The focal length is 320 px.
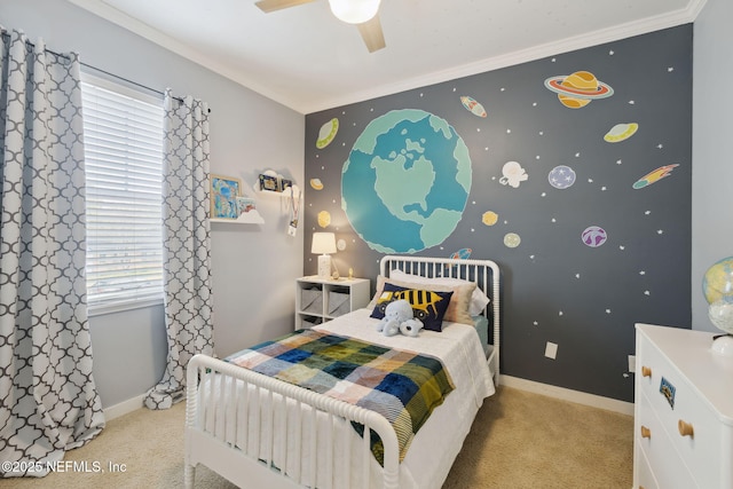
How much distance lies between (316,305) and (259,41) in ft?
7.79

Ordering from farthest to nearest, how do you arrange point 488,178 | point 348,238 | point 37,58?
1. point 348,238
2. point 488,178
3. point 37,58

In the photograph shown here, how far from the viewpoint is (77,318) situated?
1943 mm

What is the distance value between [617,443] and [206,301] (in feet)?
9.90

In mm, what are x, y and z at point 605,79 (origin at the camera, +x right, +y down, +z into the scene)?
(1751, -1209, 2340)

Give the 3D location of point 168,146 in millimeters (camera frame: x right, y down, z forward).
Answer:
(-1491, -743, 2408)

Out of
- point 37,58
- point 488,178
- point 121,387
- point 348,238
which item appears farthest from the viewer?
point 348,238

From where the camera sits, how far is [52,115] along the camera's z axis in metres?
1.86

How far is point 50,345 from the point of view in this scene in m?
1.83

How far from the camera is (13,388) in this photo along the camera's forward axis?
1.74 m

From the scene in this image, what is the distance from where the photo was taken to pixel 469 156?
2846 mm

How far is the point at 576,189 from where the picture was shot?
2.43 metres

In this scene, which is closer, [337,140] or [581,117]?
[581,117]

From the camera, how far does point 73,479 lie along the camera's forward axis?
1656 mm

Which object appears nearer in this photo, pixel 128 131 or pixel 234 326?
pixel 128 131

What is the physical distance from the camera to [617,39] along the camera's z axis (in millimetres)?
2299

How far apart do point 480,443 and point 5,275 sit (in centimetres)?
282

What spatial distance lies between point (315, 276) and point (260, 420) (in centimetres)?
228

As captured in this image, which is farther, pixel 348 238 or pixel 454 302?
pixel 348 238

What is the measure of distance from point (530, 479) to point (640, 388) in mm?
727

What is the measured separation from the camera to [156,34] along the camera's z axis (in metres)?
2.37

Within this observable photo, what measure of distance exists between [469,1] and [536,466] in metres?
2.81

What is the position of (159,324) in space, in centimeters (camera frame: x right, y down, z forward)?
(-159, 62, 246)
